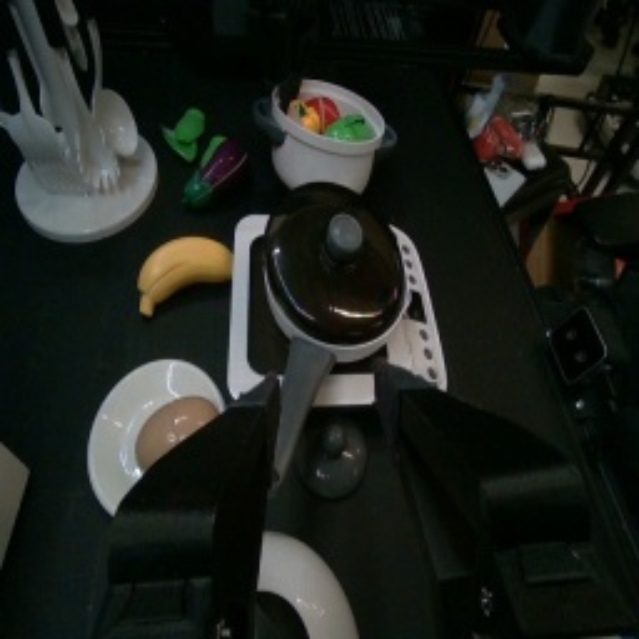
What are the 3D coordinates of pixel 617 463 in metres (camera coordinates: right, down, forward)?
(0.244, 0.086, 0.318)

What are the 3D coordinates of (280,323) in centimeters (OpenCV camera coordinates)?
(-2.8, 0.0, 28.4)

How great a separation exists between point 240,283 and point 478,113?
0.676m

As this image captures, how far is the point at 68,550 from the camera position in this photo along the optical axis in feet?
0.836

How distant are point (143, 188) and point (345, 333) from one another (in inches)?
10.21

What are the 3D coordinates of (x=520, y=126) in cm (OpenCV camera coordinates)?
(40.1, -29.8, 77.7)

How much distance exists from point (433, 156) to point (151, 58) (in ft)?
1.275

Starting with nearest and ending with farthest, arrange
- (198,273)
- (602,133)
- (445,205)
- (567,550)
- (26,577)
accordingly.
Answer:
(567,550) → (26,577) → (198,273) → (445,205) → (602,133)

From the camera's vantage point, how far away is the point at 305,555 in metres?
0.225

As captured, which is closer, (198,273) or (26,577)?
(26,577)

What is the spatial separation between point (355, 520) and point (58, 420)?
22.9cm

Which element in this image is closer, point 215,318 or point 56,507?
point 56,507

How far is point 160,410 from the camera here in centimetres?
26.5

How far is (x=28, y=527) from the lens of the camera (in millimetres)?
258

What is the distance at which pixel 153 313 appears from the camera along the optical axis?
1.127ft

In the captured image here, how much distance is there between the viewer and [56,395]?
0.985ft

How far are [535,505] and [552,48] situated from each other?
0.710m

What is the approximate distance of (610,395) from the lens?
0.322 meters

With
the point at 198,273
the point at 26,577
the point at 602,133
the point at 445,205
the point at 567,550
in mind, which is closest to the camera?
the point at 567,550

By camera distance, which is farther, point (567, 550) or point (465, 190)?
point (465, 190)

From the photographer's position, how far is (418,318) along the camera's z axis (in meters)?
0.347

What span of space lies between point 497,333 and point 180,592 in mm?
371

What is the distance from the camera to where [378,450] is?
1.024 feet
